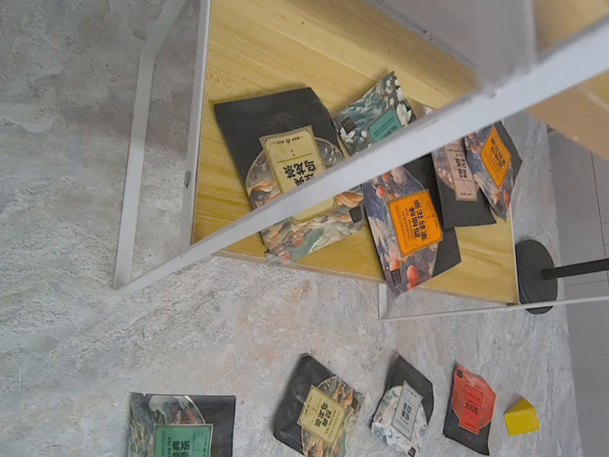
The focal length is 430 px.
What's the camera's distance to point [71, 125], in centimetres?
approx. 34 centimetres
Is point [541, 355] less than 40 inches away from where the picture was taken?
yes
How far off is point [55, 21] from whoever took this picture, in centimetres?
approx. 35 centimetres
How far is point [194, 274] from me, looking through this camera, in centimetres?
approx. 37 centimetres
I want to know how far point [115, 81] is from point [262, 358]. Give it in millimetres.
approx. 257 millimetres
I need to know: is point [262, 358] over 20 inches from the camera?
no
